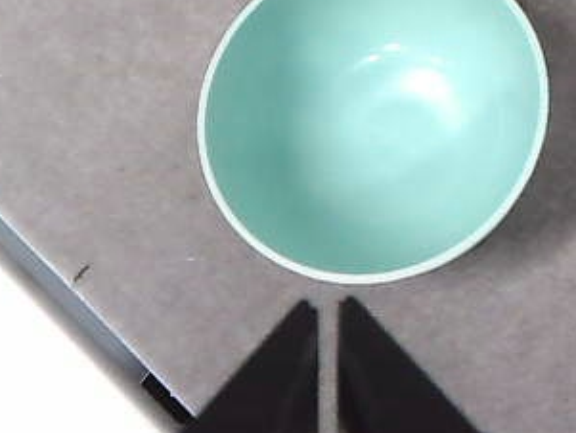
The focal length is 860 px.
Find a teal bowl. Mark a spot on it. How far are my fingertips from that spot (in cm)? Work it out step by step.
Where the fingertips would meet: at (330, 327), depth ≈ 12.3 cm
Teal bowl: at (374, 102), depth ≈ 34.5 cm
Ahead = object depth − fingertip depth = 34.5 − 12.3 = 22.2 cm
Right of the fingertips ≈ 1.9 cm
Down from the fingertips ≈ -3.7 cm
Total distance = √(ahead² + right² + down²) = √(22.2² + 1.9² + (-3.7)²) = 22.6 cm
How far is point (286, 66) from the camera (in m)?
0.335
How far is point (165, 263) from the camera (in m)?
0.352
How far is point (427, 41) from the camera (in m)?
0.333
